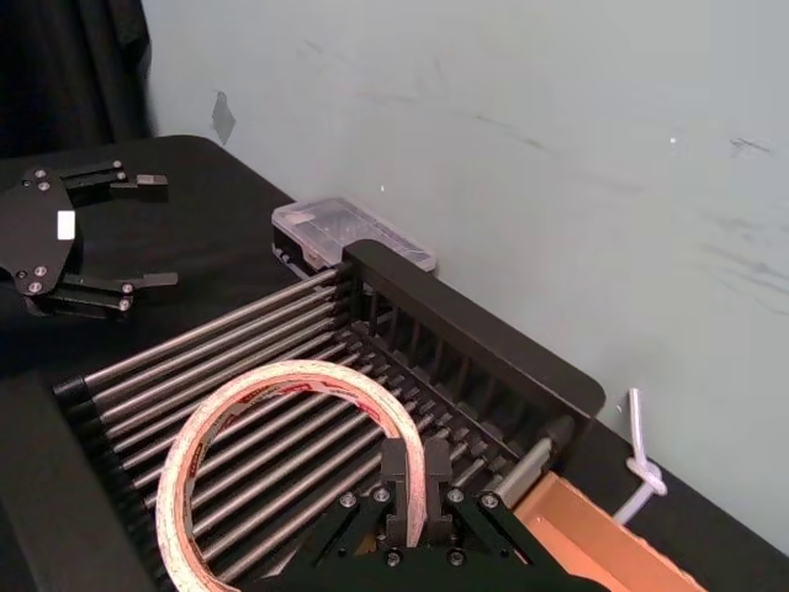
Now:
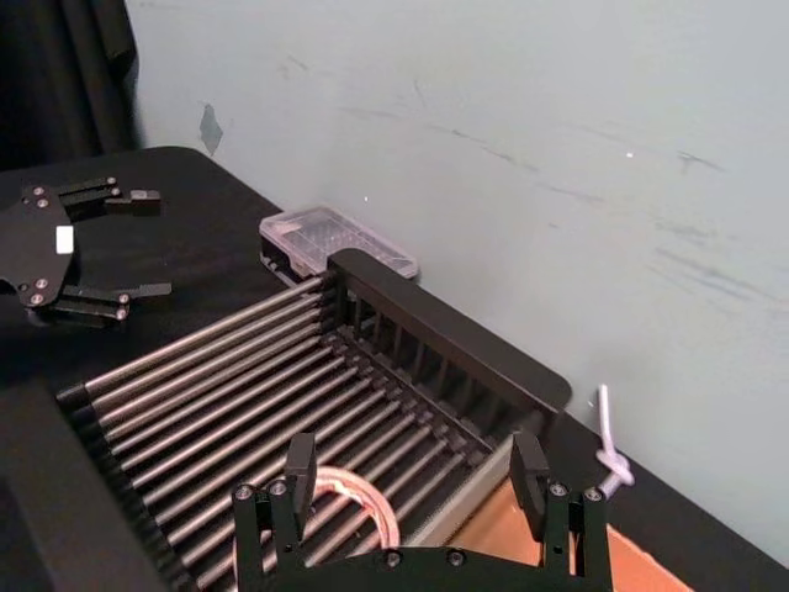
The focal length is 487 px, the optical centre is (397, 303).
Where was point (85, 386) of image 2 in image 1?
[85, 381]
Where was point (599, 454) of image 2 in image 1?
[630, 462]
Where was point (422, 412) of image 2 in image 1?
[440, 414]
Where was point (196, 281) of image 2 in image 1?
[205, 272]
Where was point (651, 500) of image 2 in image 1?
[684, 511]
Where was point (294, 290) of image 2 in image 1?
[307, 282]
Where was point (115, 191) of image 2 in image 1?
[120, 175]
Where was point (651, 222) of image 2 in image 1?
[694, 214]
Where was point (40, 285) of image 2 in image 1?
[38, 273]
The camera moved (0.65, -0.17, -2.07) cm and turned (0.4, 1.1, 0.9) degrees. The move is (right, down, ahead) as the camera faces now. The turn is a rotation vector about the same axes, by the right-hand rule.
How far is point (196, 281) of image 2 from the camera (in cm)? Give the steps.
Match in image 1: (205, 272)
Lens distortion: small
Without the rotation = (205, 272) rotated by (-0.4, -1.1, -0.9) degrees = (194, 278)
Disparity in y = 278 - 281 = -3 px, too small to triangulate
Depth: about 49.8 cm
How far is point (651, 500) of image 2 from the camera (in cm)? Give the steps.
Match in image 1: (684, 511)
Lens distortion: small
Without the rotation = (684, 511) rotated by (-0.4, -1.1, -0.9) degrees = (676, 508)
Disparity in x = 676 - 651 = 25 px
Pixels from centre = 676 - 397 = 279 px
Depth = (focal length * move right - pixels from centre * move ahead) / disparity = (487 * 0.65 - 279 * (-2.07)) / 25 = (316.55 - (-577.53)) / 25 = 894.08 / 25 = 35.8 cm
